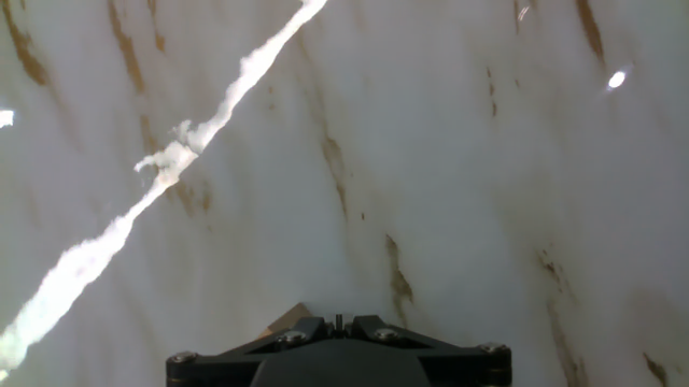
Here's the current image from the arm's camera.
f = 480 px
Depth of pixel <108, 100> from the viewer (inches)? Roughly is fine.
12 inches
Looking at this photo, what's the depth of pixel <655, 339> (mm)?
253 millimetres
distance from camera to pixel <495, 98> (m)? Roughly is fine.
0.27 metres
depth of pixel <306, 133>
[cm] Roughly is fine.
29 centimetres
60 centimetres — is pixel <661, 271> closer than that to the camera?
Yep
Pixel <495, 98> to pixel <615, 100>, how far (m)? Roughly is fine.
0.06 metres
